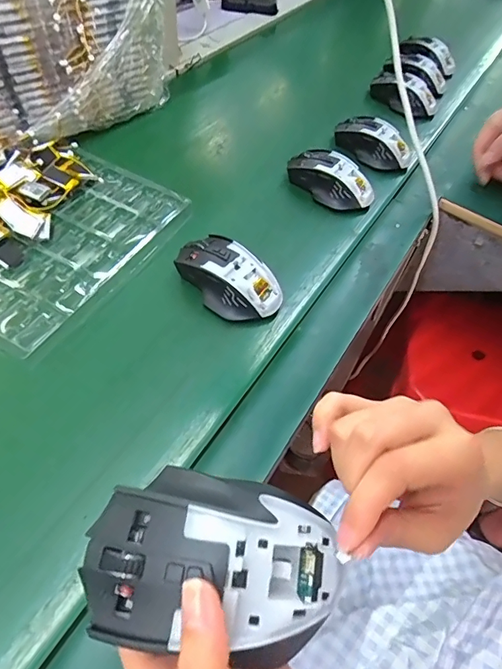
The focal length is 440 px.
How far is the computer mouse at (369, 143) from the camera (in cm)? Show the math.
Endpoints: (343, 120), (408, 168)
Real size ≈ 11.0 cm
Size in pixels = √((408 - 343)² + (168 - 120)²) = 81 px
Distance from the camera = focal length · real size / size in pixels = 440 · 11.0 / 81 = 59.8 cm
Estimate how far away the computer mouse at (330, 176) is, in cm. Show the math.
Endpoints: (297, 154), (368, 208)
Real size ≈ 11.1 cm
Size in pixels = √((368 - 297)² + (208 - 154)²) = 89 px
Distance from the camera = focal length · real size / size in pixels = 440 · 11.1 / 89 = 54.9 cm
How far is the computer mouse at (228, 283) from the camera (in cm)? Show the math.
Endpoints: (186, 243), (273, 316)
Real size ≈ 11.2 cm
Size in pixels = √((273 - 186)² + (316 - 243)²) = 114 px
Distance from the camera = focal length · real size / size in pixels = 440 · 11.2 / 114 = 43.2 cm
